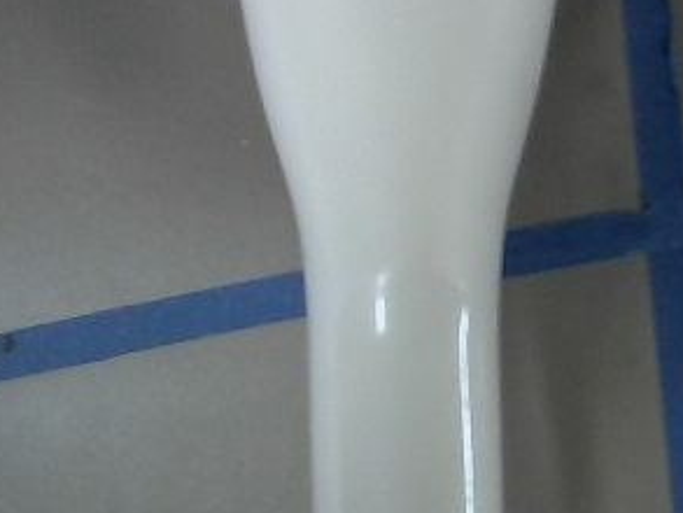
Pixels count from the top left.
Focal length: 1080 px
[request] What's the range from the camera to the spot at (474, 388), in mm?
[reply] 121 mm
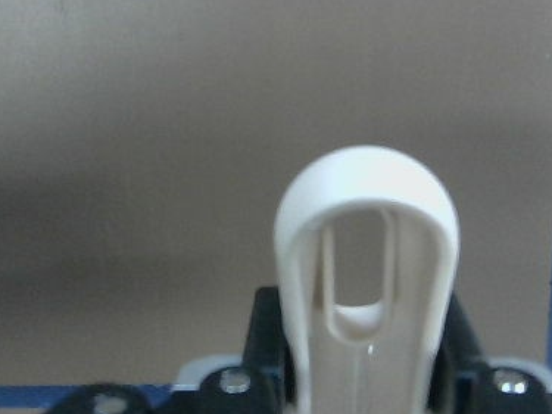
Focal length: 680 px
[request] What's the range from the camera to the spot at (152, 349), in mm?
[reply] 267 mm
